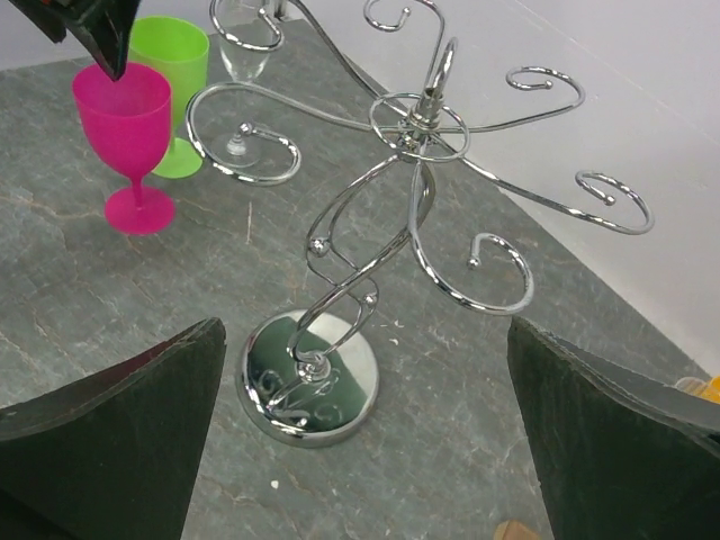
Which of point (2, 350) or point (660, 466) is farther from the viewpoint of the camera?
point (2, 350)

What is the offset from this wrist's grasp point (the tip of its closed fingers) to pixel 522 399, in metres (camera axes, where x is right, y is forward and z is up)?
(0.044, -0.015, -0.019)

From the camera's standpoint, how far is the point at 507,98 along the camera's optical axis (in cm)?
72.6

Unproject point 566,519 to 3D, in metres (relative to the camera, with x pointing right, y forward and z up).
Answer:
(0.045, 0.105, -0.055)

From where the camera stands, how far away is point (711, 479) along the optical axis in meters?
0.060

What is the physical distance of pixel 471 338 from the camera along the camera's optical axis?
1.943 ft

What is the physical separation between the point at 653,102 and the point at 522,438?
44.3 cm

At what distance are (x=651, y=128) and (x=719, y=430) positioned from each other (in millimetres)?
669

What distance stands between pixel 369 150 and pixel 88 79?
0.406m

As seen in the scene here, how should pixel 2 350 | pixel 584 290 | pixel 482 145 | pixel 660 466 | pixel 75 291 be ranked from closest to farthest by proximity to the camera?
pixel 660 466, pixel 2 350, pixel 75 291, pixel 584 290, pixel 482 145

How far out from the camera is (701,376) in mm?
665

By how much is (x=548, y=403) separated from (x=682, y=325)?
71.6 centimetres

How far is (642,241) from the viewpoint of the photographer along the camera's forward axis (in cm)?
68.0

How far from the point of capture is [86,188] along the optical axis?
56.9 centimetres

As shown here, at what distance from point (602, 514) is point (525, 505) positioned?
45.9 cm

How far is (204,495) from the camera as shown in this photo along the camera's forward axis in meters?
0.416

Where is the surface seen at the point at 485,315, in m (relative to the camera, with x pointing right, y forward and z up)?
(0.161, 0.619, -0.058)

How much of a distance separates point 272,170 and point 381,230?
0.560ft

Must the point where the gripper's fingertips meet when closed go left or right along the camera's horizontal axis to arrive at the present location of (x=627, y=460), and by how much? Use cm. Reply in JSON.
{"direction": "right", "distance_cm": 4.3}

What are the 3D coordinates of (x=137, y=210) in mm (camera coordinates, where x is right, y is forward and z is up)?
(-258, 569, 69)

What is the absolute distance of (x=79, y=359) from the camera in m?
0.455

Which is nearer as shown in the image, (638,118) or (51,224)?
(51,224)

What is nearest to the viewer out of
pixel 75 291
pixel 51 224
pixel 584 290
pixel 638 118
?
pixel 75 291

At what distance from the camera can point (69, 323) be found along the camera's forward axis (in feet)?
1.547

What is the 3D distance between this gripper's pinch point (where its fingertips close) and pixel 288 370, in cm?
34.9

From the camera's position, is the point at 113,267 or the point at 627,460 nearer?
the point at 627,460

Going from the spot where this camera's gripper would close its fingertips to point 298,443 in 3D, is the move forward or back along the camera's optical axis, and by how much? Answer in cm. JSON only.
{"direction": "forward", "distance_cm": 30.8}
